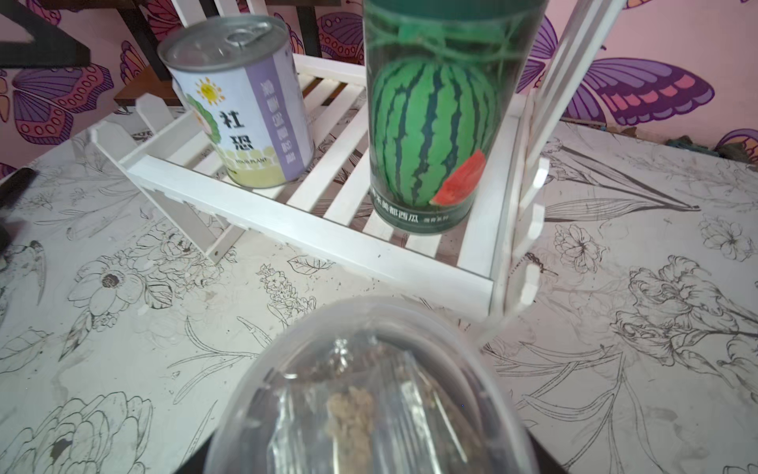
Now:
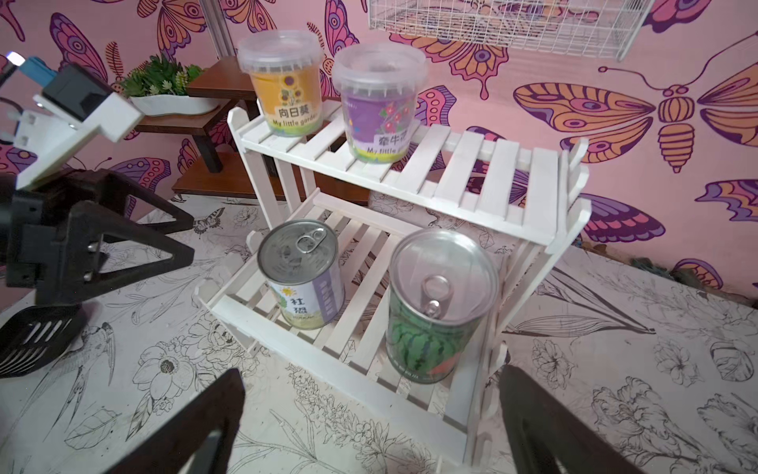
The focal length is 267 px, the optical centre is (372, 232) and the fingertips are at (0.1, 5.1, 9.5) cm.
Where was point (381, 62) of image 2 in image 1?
out of view
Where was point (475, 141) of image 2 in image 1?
out of view
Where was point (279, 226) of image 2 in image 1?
[200, 27]
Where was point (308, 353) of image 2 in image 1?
[260, 208]
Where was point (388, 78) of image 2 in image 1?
out of view
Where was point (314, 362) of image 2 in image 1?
[269, 216]
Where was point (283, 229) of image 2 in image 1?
[207, 28]
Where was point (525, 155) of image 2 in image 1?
out of view
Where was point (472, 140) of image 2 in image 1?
out of view
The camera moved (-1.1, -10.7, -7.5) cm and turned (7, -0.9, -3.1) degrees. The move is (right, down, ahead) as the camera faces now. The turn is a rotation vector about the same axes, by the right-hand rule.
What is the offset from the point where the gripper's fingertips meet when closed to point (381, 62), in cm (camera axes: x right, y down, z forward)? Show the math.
Same point in image 1: out of view, so can't triangulate
Depth by eye ≈ 19.7 cm
Right of the camera ≈ 0.7 cm
Down from the camera ≈ -11.7 cm
Offset = (right, down, depth) - fingertips = (0.7, -11.7, 19.7) - (0.1, 5.1, 9.5) = (0.6, -16.8, 10.2) cm
Would the fingertips close on that exact spot? no
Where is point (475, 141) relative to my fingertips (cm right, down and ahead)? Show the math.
Same point in image 1: out of view, so can't triangulate
Depth by eye ≈ 24.2 cm
Right of the camera ≈ 9.4 cm
Down from the camera ≈ -7.7 cm
Offset = (right, down, depth) - fingertips = (9.4, -7.7, 24.2) - (0.1, 5.1, 9.5) = (9.3, -12.8, 14.7) cm
Would the fingertips close on that exact spot? no
